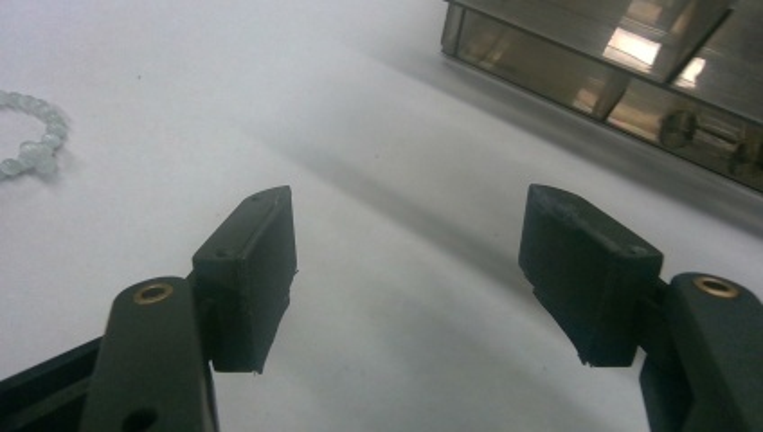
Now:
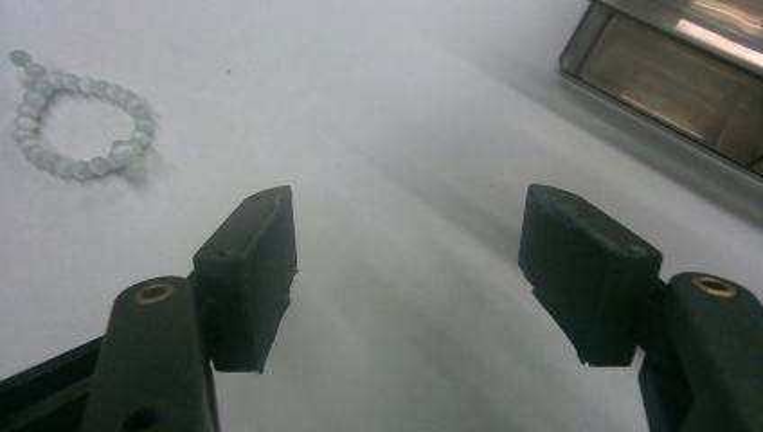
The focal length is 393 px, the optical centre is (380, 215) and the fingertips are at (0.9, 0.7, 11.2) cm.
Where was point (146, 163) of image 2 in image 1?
[58, 162]
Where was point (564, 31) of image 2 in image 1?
[439, 19]
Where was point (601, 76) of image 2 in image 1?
[476, 54]
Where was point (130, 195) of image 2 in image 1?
[43, 191]
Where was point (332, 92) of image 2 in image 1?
[236, 88]
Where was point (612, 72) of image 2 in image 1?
[483, 50]
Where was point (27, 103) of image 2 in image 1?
out of view
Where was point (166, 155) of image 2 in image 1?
[78, 154]
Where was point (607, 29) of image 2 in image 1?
[466, 17]
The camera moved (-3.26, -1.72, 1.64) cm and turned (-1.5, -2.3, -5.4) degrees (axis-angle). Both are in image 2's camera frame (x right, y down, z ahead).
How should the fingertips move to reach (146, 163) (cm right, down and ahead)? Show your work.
Match in image 1: (58, 162)
Lens distortion: small
Without the rotation = (58, 162) rotated by (1.5, 2.3, 5.4) degrees = (89, 125)
Disparity in x = 89 - 146 = -57 px
Pixels from centre = 89 - 380 = -291 px
Depth = (focal length * move right - pixels from centre * move ahead) / disparity = (393 * (-3.26) - (-291) * 1.64) / (-57) = (-1281.18 - (-477.24)) / (-57) = -803.94 / (-57) = 14.1 cm
Right of the camera = (x - centre x) * depth / focal length = (146 - 380) * 14.1 / 393 = -8.4 cm
Down from the camera = (y - centre y) * depth / focal length = (163 - 215) * 14.1 / 393 = -1.9 cm
From the fingertips = (right, down, depth) - fingertips = (-8.4, -1.9, 14.1) - (0.9, 0.7, 11.2) = (-9.3, -2.6, 2.9) cm
If I closed now, would that point be between the fingertips? no
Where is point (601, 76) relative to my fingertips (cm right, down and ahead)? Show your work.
Match in image 1: (476, 54)
Lens distortion: small
Without the rotation = (476, 54) rotated by (1.5, 2.3, 5.4) degrees = (510, 51)
Disparity in x = 510 - 601 = -91 px
Pixels from centre = 510 - 380 = 130 px
Depth = (focal length * move right - pixels from centre * move ahead) / disparity = (393 * (-3.26) - 130 * 1.64) / (-91) = (-1281.18 - 213.2) / (-91) = -1494.38 / (-91) = 16.4 cm
Right of the camera = (x - centre x) * depth / focal length = (601 - 380) * 16.4 / 393 = 9.2 cm
Down from the camera = (y - centre y) * depth / focal length = (76 - 215) * 16.4 / 393 = -5.8 cm
From the fingertips = (right, down, depth) - fingertips = (9.2, -5.8, 16.4) - (0.9, 0.7, 11.2) = (8.3, -6.5, 5.2) cm
If I closed now, would that point be between the fingertips? no
